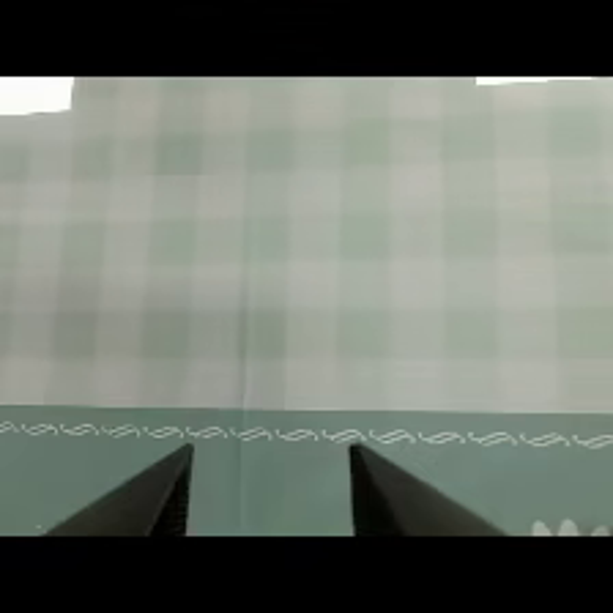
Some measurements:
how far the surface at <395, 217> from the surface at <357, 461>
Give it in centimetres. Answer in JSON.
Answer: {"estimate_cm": 29.4}
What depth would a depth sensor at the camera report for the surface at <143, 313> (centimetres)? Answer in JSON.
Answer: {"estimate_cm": 46.1}
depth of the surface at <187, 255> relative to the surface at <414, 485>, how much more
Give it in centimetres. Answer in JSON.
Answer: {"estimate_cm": 30.5}
